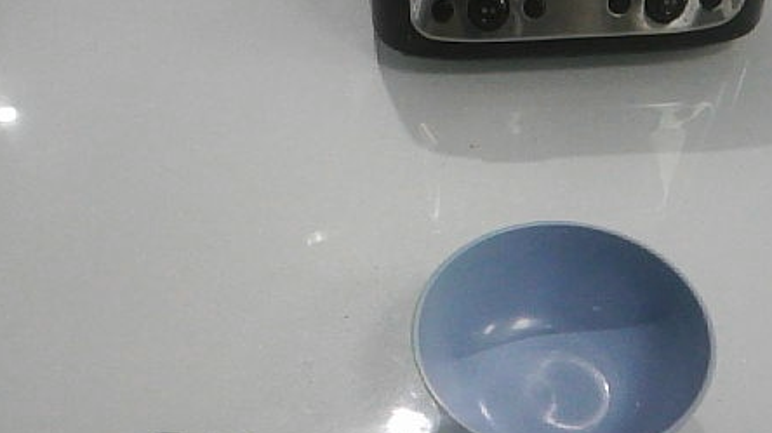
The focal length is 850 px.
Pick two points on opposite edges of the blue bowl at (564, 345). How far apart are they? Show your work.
Real span ≈ 13.2 cm
Opposite edges: (414, 344), (712, 344)
Span in pixels = 712 − 414 = 298 px
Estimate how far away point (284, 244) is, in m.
0.49
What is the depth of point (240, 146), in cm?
54.7
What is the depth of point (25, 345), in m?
0.45
